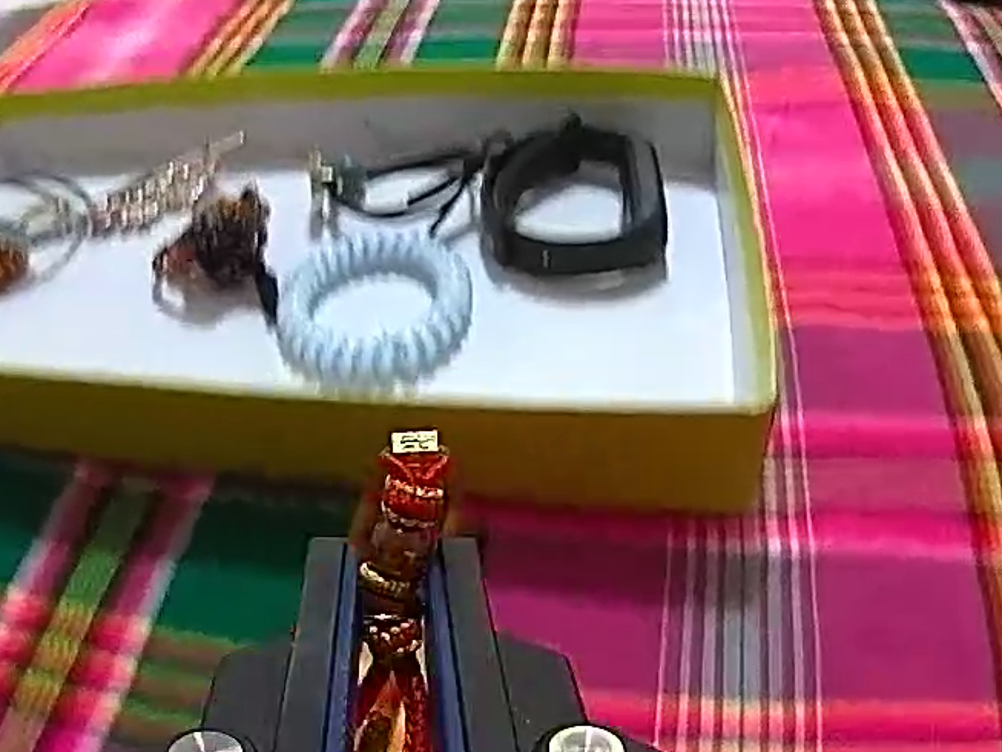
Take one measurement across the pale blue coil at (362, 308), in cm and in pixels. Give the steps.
Real size ~ 5.2 cm
Edge pixels: (278, 308), (471, 308)
Size in pixels = 471 - 278 = 193 px
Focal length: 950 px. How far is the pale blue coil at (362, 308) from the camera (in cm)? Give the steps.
Depth = focal length * real size / size in pixels = 950 * 5.2 / 193 = 25.6 cm
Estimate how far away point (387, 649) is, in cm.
11.3
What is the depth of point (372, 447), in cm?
20.1
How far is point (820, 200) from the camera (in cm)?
27.4
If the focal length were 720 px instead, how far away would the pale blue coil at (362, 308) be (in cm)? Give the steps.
Depth = focal length * real size / size in pixels = 720 * 5.2 / 193 = 19.4 cm
